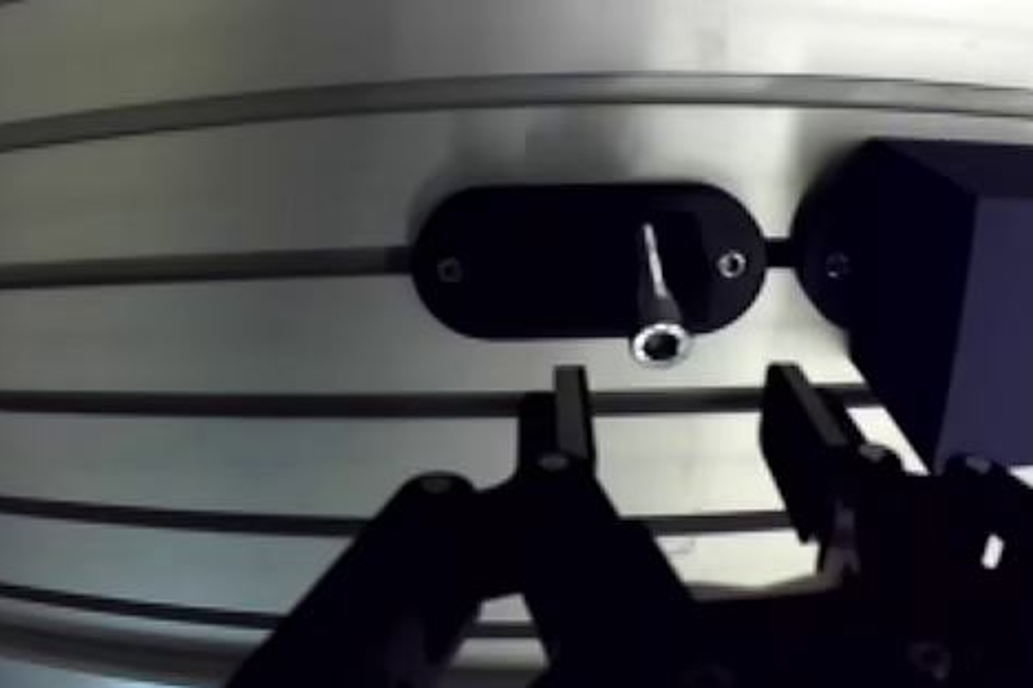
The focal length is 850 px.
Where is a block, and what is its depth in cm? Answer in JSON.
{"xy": [1012, 314], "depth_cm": 18.3}
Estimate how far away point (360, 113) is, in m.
0.24
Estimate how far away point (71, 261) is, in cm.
26.6
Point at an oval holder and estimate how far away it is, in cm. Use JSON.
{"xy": [506, 265], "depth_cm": 23.9}
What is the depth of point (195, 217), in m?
0.25
